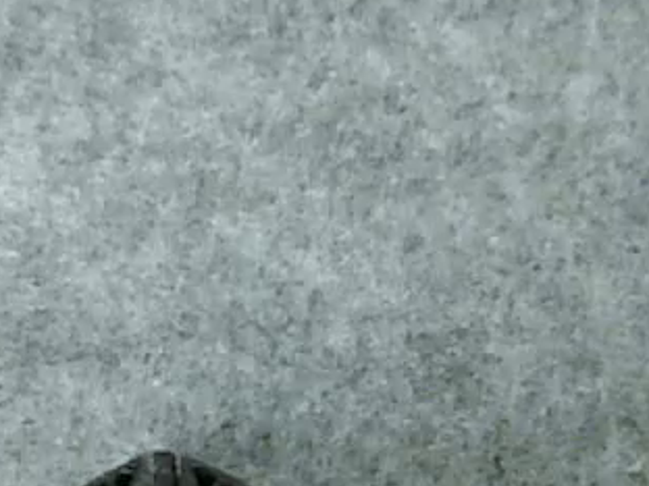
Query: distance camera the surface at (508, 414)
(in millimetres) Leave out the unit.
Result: 128
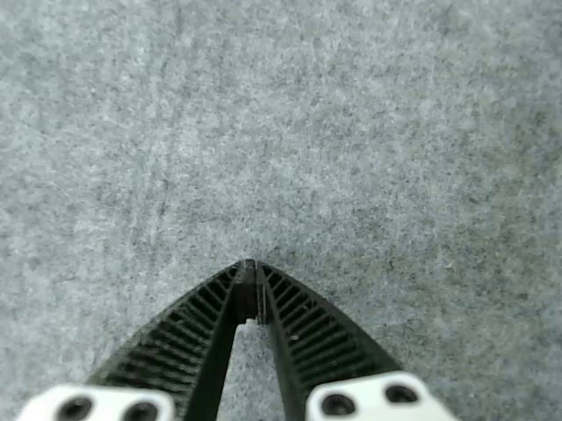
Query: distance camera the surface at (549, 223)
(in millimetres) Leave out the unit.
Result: 120
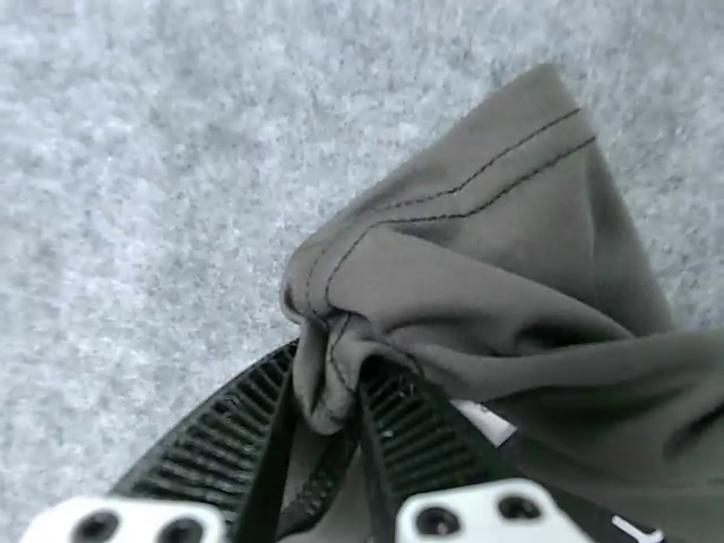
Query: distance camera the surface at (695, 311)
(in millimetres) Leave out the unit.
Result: 112
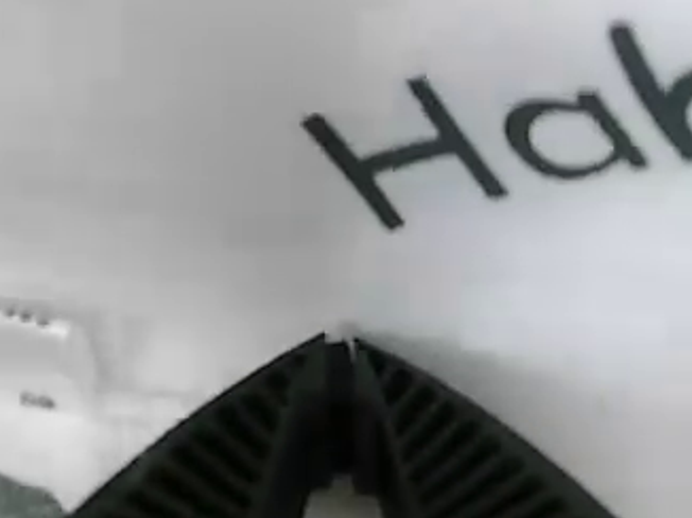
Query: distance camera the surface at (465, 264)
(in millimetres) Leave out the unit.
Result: 129
